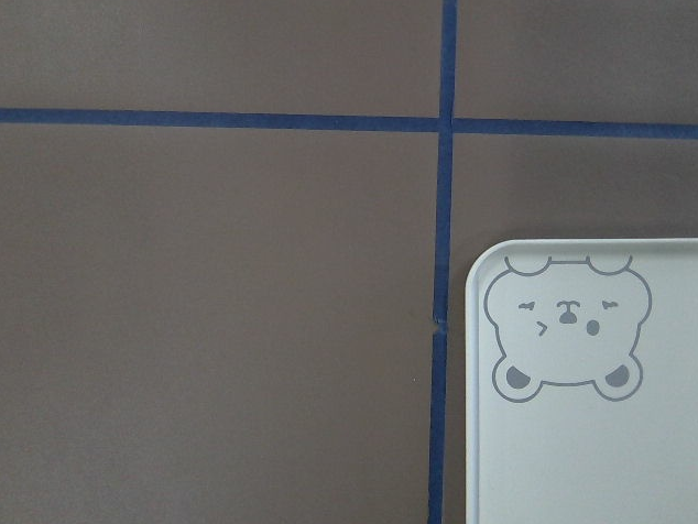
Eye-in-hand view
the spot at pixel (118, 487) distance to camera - 35.2 cm.
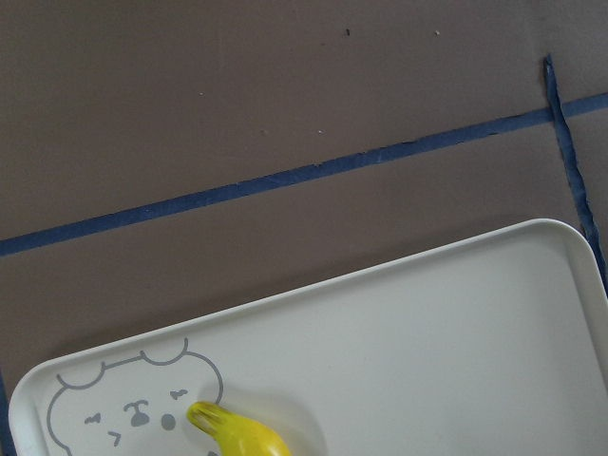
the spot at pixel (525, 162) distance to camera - 29.6 cm.
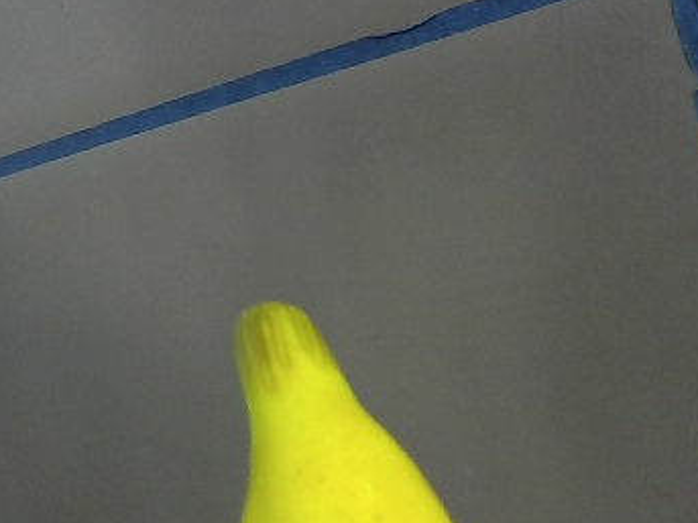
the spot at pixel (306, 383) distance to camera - 15.1 cm.
